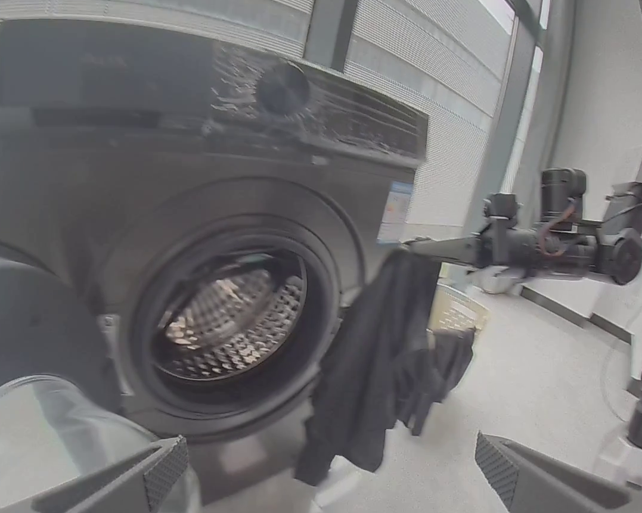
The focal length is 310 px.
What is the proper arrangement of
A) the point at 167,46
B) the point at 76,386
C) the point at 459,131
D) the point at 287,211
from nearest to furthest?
the point at 76,386, the point at 167,46, the point at 287,211, the point at 459,131

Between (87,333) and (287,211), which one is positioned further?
(287,211)

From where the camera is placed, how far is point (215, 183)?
0.33 m

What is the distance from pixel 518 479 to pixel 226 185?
35.0 cm

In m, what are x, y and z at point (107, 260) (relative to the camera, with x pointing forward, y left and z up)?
(0.286, 0.223, -0.001)

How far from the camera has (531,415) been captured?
3.168 feet

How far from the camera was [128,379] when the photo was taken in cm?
34.4

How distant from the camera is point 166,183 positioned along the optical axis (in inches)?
11.59

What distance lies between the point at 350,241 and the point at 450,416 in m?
0.82

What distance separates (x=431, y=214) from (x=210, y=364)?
151.0cm

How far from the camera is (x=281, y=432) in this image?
57.4 cm

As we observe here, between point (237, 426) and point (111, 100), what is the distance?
0.52 metres

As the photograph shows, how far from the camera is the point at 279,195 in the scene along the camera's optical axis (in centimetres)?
38.8

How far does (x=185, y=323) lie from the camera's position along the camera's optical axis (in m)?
0.68

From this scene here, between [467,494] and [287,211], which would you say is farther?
[467,494]

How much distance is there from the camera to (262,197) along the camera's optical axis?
0.38 m

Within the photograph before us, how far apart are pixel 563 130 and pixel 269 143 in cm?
235.3

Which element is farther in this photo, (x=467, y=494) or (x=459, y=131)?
(x=459, y=131)

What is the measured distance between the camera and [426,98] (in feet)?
4.27

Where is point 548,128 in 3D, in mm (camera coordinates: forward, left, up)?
(1670, -1474, 869)

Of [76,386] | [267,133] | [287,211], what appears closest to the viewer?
[76,386]

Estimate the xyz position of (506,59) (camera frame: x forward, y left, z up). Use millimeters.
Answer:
(1585, -1149, 1263)

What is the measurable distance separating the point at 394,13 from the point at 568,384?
184.6 cm
